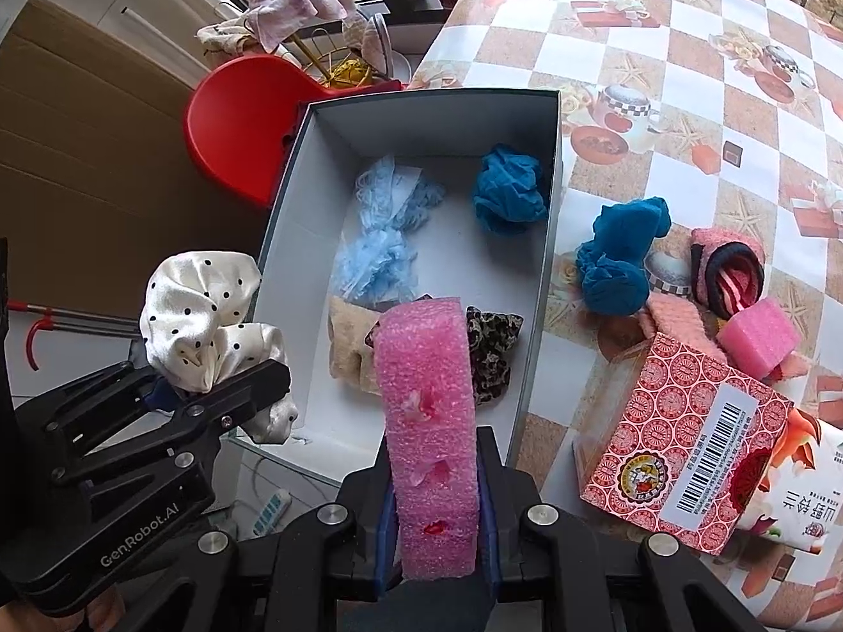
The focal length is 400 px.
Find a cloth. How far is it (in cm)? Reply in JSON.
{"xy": [507, 199], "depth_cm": 25.6}
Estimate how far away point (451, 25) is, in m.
0.36
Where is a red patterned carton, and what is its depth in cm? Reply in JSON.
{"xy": [678, 438], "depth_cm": 13.5}
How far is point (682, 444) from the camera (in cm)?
13.4
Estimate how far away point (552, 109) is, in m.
0.23
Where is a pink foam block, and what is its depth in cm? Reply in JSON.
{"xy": [422, 357], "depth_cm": 8.2}
